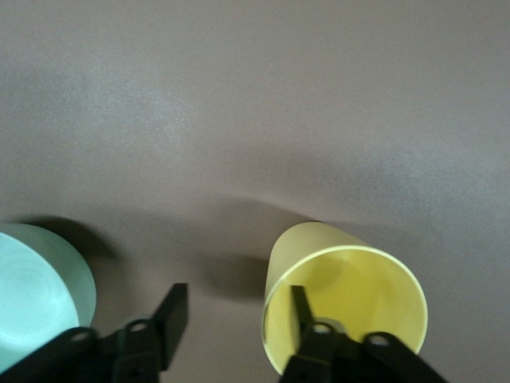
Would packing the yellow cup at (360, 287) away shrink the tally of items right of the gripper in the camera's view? Yes.
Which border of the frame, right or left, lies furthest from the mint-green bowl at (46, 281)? Right.
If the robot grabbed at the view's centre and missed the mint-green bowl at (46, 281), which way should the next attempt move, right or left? Left.
